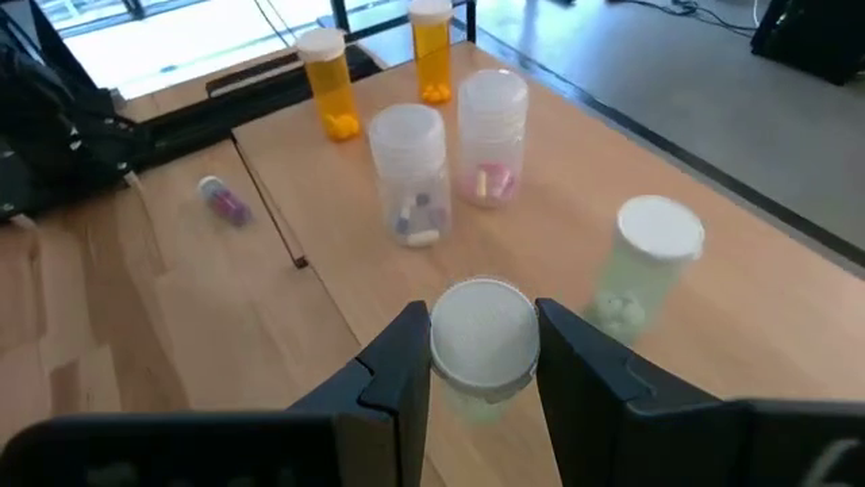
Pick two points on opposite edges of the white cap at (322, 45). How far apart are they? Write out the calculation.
Physical size ≈ 2.5 cm
Edge pixels: (296, 45), (343, 45)
Apparent size = 343 - 296 = 47 px
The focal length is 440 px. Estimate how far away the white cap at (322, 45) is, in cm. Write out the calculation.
Depth = focal length * physical size / apparent size = 440 * 2.5 / 47 = 23.4 cm
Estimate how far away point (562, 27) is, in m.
2.508
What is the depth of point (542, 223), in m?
0.223
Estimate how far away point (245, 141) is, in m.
0.281
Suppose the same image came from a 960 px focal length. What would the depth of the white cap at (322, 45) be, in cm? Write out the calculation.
Depth = focal length * physical size / apparent size = 960 * 2.5 / 47 = 51.1 cm
